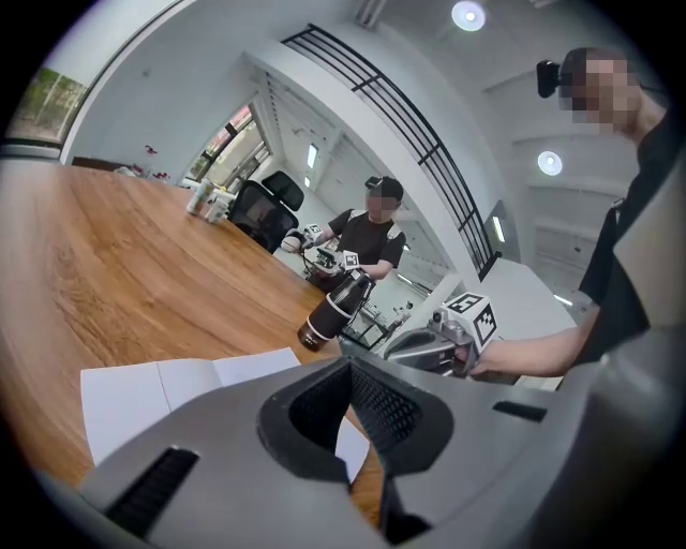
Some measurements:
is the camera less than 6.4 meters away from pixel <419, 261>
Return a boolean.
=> True
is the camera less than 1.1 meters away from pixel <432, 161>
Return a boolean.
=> False
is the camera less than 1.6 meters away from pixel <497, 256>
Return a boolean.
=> False
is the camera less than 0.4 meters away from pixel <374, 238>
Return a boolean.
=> False
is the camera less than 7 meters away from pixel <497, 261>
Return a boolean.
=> True
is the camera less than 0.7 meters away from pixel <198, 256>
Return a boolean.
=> True
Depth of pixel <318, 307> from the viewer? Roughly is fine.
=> 0.4 meters
